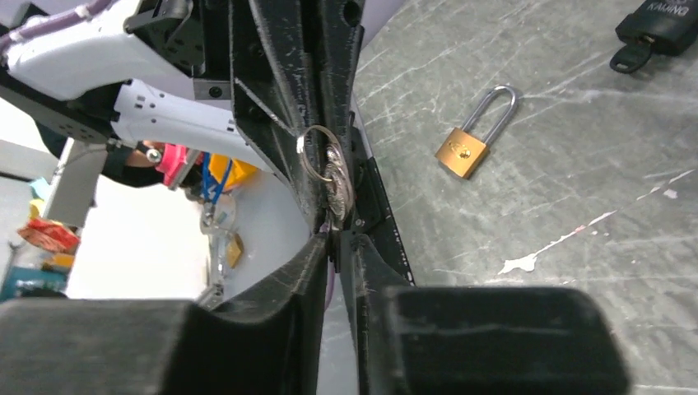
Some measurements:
<question>Splitting the image with a vertical line between the brass padlock seen at [461, 152] and the black padlock seen at [658, 30], is the black padlock seen at [658, 30] in the left or right part?</question>
<answer>Right.</answer>
<question>Answer true or false: in the wrist camera view, the gripper is to the left of the black padlock seen at [658, 30].</question>
<answer>True.</answer>
<question>When a scanner sweeps this picture from top to bottom, does it reach the black padlock seen at [658, 30] earlier than the brass padlock seen at [461, 152]?</question>
<answer>Yes.</answer>
<question>If this photo were rotated a quarter turn clockwise, which part would the brass padlock seen at [461, 152] end up in, bottom or top?</question>
<answer>Bottom.</answer>
